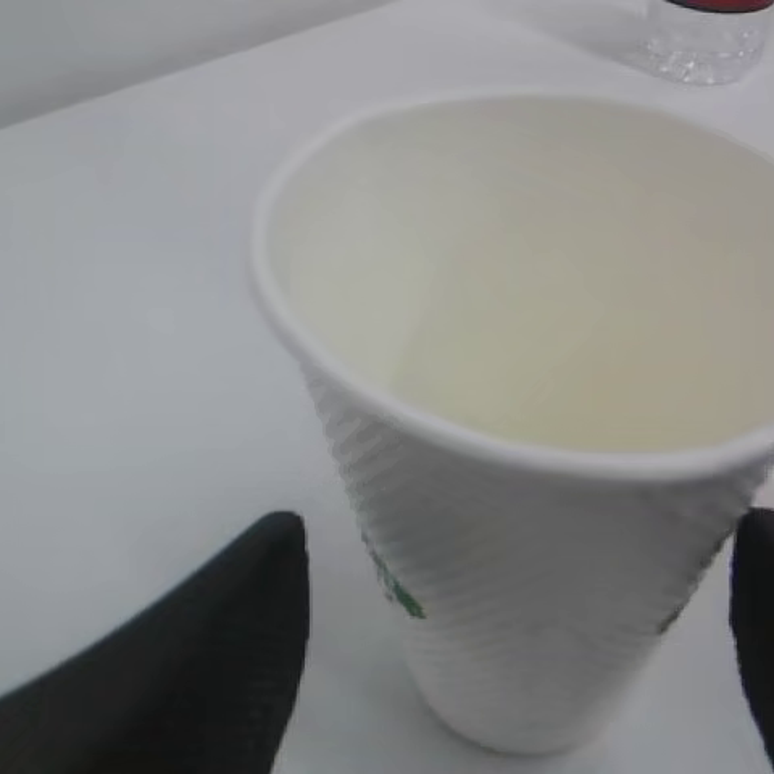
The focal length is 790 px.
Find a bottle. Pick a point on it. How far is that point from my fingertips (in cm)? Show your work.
Where the fingertips would meet: pixel (521, 570), depth ≈ 12.0 cm
Bottle: pixel (705, 41), depth ≈ 39.8 cm
Forward = object depth − fingertip depth = 39.8 − 12.0 = 27.8 cm
Right of the fingertips ≈ 9.7 cm
Down from the fingertips ≈ -19.1 cm
Total distance = √(forward² + right² + down²) = √(27.8² + 9.7² + (-19.1)²) = 35.1 cm
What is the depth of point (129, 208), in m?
0.318
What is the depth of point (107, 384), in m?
0.249
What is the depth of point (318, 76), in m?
0.411
